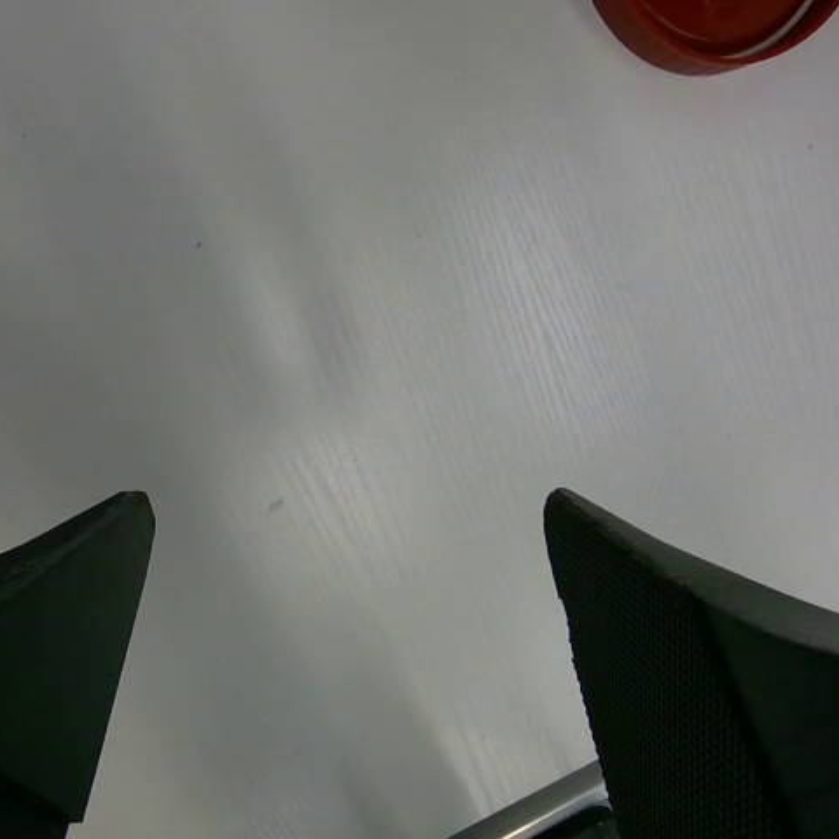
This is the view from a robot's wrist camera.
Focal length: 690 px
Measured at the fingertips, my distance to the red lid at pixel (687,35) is 250 mm.
